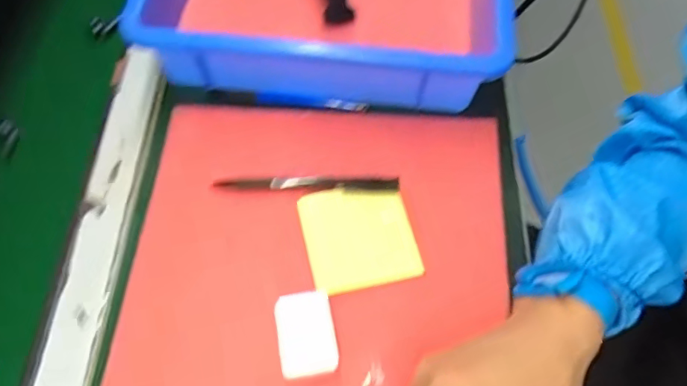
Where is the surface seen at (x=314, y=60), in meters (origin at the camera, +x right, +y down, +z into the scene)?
(-0.022, -0.100, 0.385)

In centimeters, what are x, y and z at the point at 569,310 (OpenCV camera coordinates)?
(12.7, 6.6, 30.2)

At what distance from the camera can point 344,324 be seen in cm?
35.5

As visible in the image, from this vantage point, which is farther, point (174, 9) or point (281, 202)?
point (174, 9)

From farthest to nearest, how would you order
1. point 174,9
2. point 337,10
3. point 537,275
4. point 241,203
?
point 174,9 > point 337,10 > point 241,203 > point 537,275

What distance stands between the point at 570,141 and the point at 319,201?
61.2cm

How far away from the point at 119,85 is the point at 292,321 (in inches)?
10.66

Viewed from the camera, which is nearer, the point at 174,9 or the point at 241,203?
the point at 241,203

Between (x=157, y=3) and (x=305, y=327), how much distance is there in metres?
0.428

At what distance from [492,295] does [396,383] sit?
8.8 centimetres

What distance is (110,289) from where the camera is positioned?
1.183 ft

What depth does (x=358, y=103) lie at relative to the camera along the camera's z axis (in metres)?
0.427

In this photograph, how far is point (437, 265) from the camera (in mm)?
374

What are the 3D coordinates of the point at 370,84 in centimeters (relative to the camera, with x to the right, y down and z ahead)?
(2.1, -8.5, 40.5)

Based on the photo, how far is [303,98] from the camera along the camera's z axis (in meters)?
0.426

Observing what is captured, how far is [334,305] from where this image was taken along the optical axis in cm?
35.7

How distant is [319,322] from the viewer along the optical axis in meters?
0.335

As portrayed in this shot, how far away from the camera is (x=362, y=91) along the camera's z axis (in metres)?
0.414

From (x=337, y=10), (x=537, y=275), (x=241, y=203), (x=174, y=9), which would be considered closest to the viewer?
(x=537, y=275)

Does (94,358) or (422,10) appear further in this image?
(422,10)

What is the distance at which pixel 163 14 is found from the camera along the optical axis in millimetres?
591

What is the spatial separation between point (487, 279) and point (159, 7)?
1.525ft

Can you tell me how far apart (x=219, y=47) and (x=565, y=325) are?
29.4 centimetres
